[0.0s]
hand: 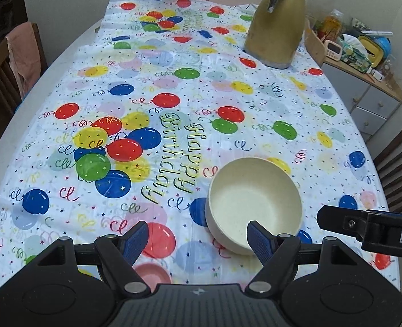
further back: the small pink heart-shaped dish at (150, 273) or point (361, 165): Point (361, 165)
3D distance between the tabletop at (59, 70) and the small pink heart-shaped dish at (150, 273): 48.3 cm
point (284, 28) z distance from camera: 40.9 cm
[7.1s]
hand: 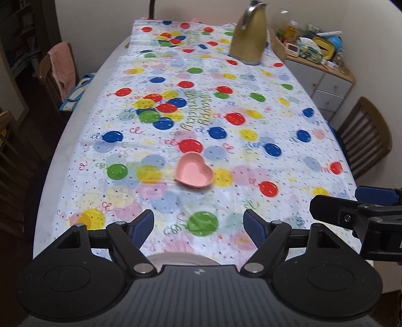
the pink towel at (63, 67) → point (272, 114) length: 110.2 cm
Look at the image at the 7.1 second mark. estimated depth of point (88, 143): 37.5 cm
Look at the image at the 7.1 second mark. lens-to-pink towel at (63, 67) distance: 75.0 cm
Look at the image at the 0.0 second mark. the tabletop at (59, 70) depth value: 38.8 cm
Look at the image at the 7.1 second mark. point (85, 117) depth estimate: 42.0 cm
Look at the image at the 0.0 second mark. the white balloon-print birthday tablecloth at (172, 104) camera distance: 35.8 cm
